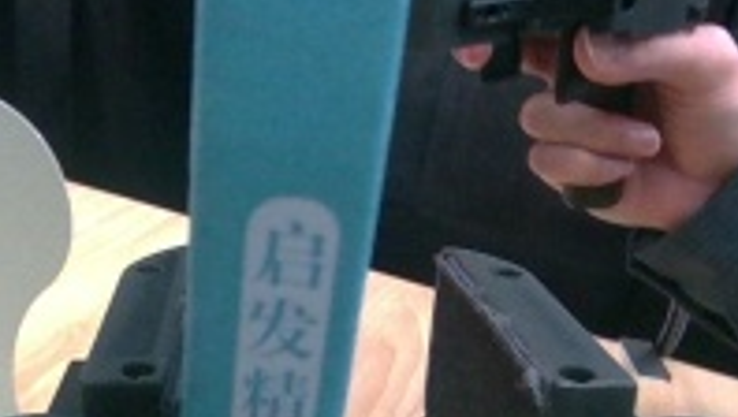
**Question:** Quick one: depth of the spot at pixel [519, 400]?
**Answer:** 80 millimeters

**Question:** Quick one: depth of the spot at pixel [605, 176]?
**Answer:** 364 millimeters

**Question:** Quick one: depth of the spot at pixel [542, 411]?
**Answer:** 76 millimeters

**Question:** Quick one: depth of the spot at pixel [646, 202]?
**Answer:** 385 millimeters

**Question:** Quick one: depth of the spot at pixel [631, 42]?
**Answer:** 322 millimeters

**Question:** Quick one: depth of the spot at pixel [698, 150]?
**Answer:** 367 millimeters

